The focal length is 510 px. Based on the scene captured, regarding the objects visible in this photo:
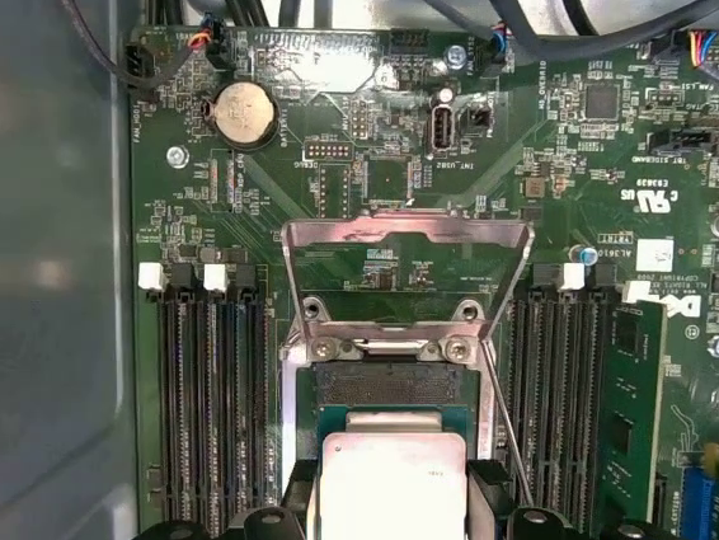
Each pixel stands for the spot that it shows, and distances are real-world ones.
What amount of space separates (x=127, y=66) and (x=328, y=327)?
108mm

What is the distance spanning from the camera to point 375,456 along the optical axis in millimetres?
144

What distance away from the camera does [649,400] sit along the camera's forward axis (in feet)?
0.49

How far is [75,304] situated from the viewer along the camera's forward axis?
147 millimetres

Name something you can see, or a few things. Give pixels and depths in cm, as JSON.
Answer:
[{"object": "cpu", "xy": [390, 498], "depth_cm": 14.4}, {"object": "metal load plate", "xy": [405, 249], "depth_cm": 17.8}, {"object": "black socket", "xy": [385, 380], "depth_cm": 17.2}]

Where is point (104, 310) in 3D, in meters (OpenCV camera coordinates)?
(-0.083, 0.013, 0.164)

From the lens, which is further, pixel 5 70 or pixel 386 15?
pixel 386 15

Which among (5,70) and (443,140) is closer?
(5,70)

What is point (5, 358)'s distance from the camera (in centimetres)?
11.6

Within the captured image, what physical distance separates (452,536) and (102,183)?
0.15 m

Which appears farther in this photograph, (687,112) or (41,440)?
(687,112)

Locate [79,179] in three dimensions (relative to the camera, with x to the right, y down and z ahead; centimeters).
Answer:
(-8.2, -2.6, 14.8)

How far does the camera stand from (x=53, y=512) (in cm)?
13.5

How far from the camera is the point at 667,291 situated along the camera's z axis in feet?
0.59

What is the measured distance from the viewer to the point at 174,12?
18.6cm

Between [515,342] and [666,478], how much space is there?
7.4cm

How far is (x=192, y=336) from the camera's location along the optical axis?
17.6cm

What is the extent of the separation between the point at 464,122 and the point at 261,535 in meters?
0.14
